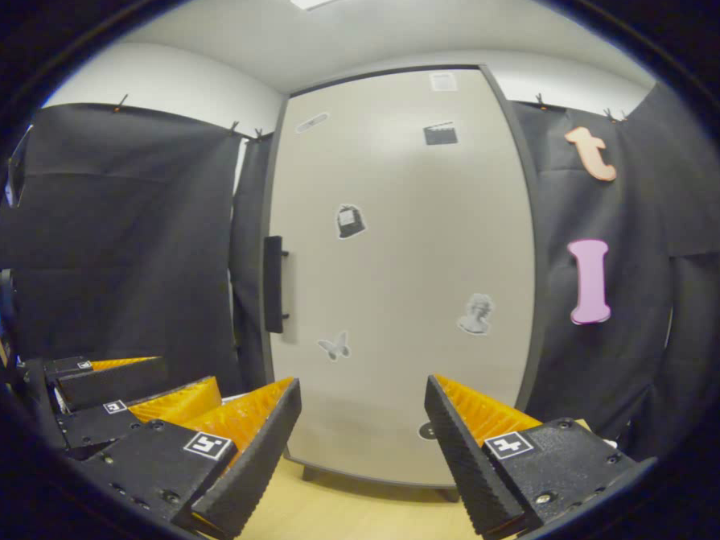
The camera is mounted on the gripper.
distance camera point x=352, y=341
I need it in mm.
Estimated at 335 mm.
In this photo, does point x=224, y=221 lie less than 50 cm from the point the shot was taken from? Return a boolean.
false
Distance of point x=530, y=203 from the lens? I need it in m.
Point x=530, y=203 sits about 0.243 m away.
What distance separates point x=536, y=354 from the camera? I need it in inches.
The camera is 9.3 in from point x=536, y=354.
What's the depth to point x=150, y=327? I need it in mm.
The camera is 738 mm from point x=150, y=327.
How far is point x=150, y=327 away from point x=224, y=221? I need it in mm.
That's roughly 629 mm.
